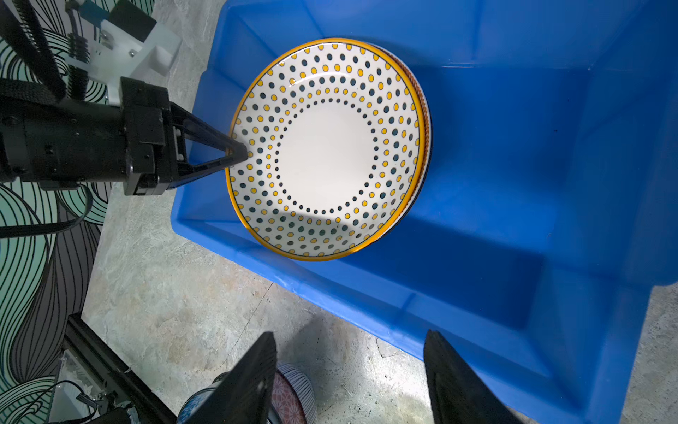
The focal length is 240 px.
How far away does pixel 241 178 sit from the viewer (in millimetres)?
261

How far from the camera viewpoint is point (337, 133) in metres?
0.255

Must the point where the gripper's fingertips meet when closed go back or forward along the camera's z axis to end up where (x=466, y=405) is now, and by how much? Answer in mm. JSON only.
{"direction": "back", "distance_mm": 35}

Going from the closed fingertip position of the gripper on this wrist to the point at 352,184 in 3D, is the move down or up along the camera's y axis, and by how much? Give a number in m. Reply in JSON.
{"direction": "up", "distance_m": 0.073}

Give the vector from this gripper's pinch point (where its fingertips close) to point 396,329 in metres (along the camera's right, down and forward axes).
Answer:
(0.031, 0.022, 0.058)

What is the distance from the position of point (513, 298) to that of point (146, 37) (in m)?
0.377

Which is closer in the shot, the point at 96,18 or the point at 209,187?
the point at 96,18

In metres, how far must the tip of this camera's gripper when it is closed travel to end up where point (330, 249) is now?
0.129

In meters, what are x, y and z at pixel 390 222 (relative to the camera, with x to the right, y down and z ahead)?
(0.034, 0.011, 0.196)

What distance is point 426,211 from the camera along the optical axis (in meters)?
0.239

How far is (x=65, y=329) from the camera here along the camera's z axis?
528 mm

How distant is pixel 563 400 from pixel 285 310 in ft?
0.868

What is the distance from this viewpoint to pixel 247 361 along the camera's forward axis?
0.076 meters

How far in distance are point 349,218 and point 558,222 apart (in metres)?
0.174

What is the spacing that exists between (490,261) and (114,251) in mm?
658

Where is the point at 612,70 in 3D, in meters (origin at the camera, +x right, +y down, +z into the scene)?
(0.183, -0.090, 0.165)

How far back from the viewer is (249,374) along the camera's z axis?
71 mm

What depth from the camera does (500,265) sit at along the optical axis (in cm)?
21.0

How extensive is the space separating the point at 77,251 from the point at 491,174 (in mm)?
794

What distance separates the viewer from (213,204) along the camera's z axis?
0.941ft

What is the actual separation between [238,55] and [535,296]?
37.1cm

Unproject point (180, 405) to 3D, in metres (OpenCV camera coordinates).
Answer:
(-0.257, 0.281, 0.365)

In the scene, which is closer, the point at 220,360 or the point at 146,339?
the point at 220,360

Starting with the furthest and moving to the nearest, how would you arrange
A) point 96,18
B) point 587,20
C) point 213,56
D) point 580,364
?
point 213,56 > point 96,18 > point 587,20 > point 580,364

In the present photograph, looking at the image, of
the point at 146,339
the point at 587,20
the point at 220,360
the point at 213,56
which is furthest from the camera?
the point at 146,339

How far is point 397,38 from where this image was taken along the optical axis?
225 mm

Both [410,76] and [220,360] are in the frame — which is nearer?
[410,76]
